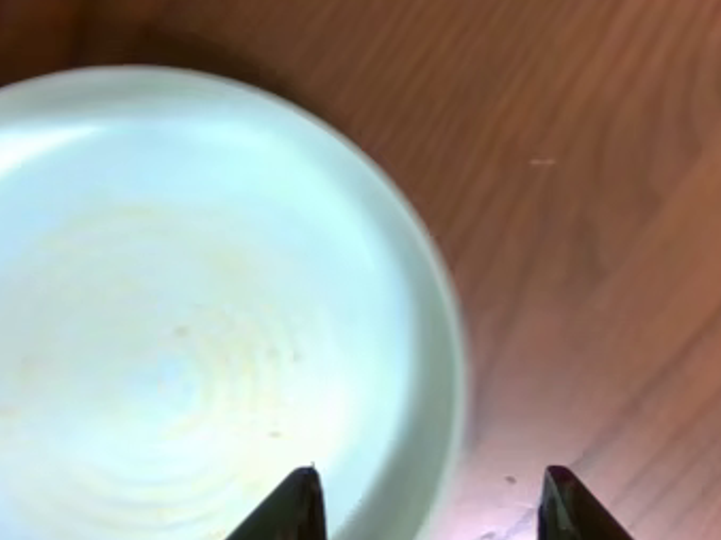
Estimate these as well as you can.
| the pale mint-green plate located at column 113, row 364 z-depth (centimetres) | 23.2 |
